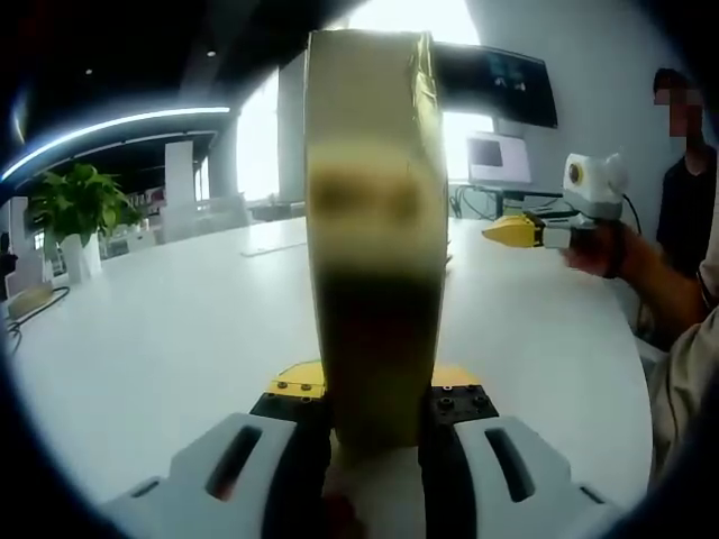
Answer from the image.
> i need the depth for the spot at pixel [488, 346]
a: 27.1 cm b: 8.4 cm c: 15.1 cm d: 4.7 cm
c
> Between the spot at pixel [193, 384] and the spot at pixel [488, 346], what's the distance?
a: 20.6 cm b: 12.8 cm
a
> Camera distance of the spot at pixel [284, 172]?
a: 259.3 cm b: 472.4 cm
a
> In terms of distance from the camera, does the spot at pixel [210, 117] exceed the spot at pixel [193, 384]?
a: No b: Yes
b
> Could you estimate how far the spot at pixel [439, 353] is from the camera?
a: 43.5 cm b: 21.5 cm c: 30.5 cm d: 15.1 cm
d
